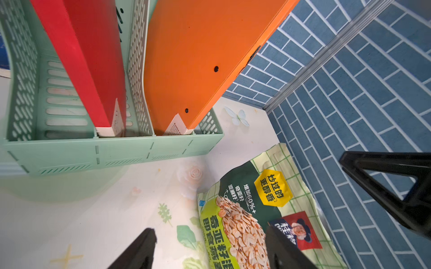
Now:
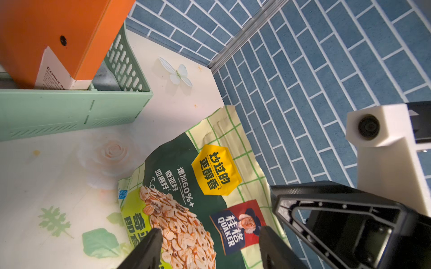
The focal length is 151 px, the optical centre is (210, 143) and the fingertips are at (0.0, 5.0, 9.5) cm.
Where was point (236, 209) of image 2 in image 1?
[289, 218]
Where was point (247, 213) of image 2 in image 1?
[298, 222]
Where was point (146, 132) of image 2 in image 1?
[215, 160]
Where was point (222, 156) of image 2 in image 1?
[277, 177]
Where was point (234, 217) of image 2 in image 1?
[288, 225]
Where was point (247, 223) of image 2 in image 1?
[298, 230]
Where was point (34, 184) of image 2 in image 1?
[157, 188]
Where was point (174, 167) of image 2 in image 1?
[241, 183]
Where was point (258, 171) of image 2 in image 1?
[305, 188]
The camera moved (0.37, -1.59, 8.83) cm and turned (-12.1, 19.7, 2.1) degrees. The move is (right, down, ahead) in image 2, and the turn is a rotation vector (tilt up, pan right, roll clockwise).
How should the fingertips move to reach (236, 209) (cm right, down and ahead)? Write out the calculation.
Same point in image 1: (289, 218)
Lens distortion: small
With the camera's turn undone = (289, 218) rotated by (12.1, -19.7, -2.1) degrees = (229, 174)
Disparity in y = 174 - 209 = -35 px
Pixels from centre = 174 - 143 = 31 px
Depth = (focal length · move down - pixels from centre · move ahead) / disparity = (151 · (-1.59) - 31 · 8.83) / (-35) = (-240.09 - 273.73) / (-35) = -513.82 / (-35) = 14.7 cm
Right of the camera ≈ 2.5 cm
Down from the camera ≈ 5.9 cm
From the fingertips = (right, down, depth) - fingertips = (2.5, 5.9, 14.7) - (0.0, 5.0, 9.5) = (2.5, 0.9, 5.2) cm
Would the fingertips close on that exact spot? no
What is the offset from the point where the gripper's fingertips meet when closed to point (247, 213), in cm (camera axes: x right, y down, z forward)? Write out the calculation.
Same point in image 1: (298, 222)
Lens distortion: small
With the camera's turn undone = (298, 222) rotated by (12.1, -19.7, -2.1) degrees = (236, 176)
Disparity in y = 176 - 213 = -37 px
Pixels from centre = 176 - 143 = 33 px
Depth = (focal length · move down - pixels from centre · move ahead) / disparity = (151 · (-1.59) - 33 · 8.83) / (-37) = (-240.09 - 291.39) / (-37) = -531.48 / (-37) = 14.4 cm
Right of the camera ≈ 3.5 cm
Down from the camera ≈ 6.2 cm
From the fingertips = (right, down, depth) - fingertips = (3.5, 6.2, 14.4) - (0.0, 5.0, 9.5) = (3.5, 1.2, 4.9) cm
Would the fingertips close on that exact spot? no
